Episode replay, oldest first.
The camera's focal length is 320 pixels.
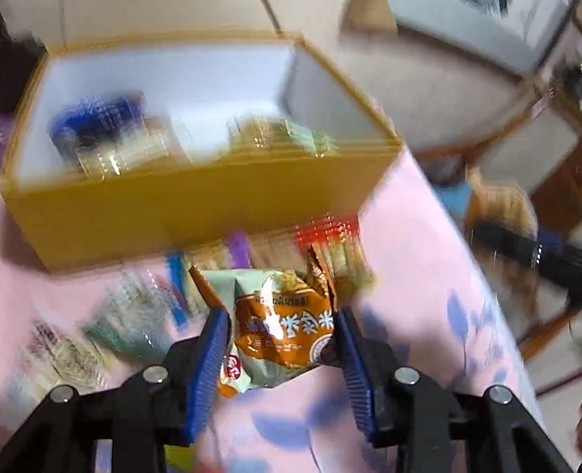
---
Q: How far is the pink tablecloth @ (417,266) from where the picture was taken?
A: Roughly 35.5 cm
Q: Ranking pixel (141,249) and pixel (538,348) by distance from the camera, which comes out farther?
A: Pixel (538,348)
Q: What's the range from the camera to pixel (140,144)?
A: Roughly 30.2 cm
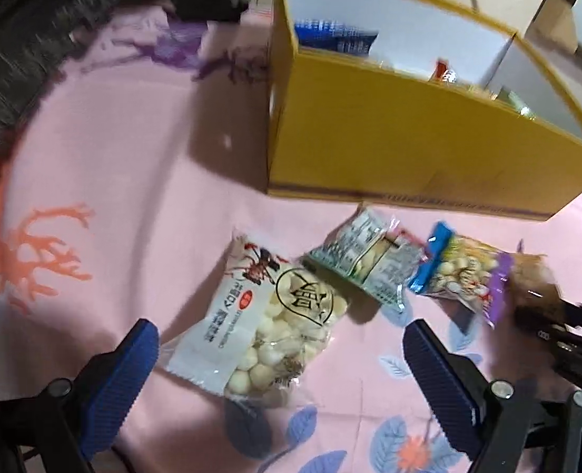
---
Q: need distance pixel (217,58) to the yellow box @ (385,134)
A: Roughly 23.5 cm
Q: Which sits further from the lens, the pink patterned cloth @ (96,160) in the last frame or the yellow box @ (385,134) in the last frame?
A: The pink patterned cloth
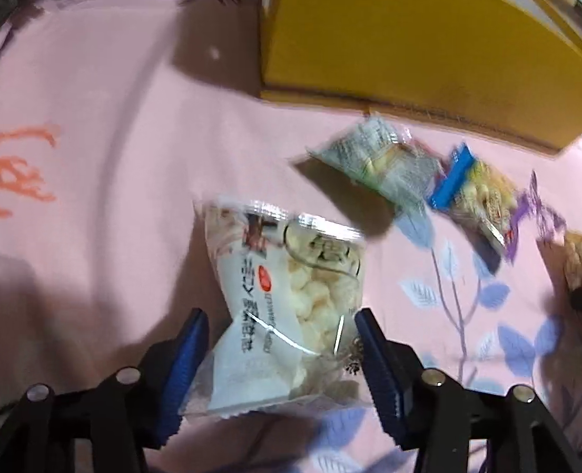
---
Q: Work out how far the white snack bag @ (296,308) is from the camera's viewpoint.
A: Roughly 11.3 cm
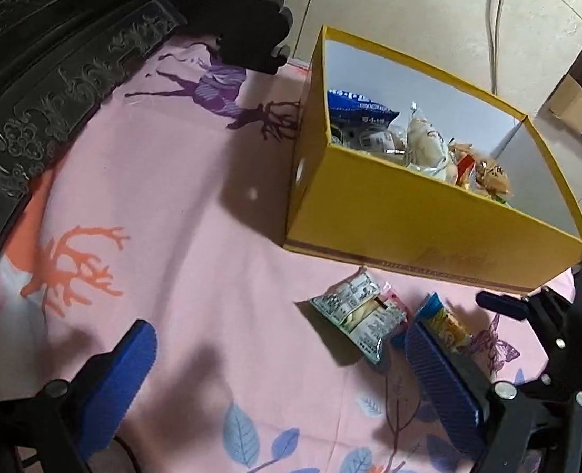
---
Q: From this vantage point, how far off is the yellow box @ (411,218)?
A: Roughly 22.6 cm
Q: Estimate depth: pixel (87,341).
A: Roughly 18.3 cm
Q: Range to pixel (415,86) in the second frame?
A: Roughly 14.8 cm
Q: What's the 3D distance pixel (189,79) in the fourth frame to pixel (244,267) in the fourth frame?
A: Roughly 27.5 cm
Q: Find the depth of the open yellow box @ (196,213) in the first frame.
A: Roughly 24.2 cm
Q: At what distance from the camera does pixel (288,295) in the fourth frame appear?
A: Roughly 25.8 cm
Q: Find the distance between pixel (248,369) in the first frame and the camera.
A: Roughly 12.0 cm
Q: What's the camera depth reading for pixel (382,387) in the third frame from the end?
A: Roughly 18.5 cm
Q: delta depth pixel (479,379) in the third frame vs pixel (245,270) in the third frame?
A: Roughly 4.0 cm
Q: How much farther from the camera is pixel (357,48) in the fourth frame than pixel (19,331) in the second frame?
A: 18.1 cm
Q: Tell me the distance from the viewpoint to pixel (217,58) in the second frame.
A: Roughly 31.5 cm
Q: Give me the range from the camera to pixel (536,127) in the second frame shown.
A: Roughly 16.4 cm
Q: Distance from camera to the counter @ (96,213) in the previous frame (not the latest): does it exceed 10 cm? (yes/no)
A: Yes
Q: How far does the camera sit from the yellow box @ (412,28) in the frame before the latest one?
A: Roughly 14.1 cm
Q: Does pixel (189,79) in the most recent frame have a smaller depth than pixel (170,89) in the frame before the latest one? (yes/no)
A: No
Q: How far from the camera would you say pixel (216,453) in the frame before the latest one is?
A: Roughly 11.7 cm
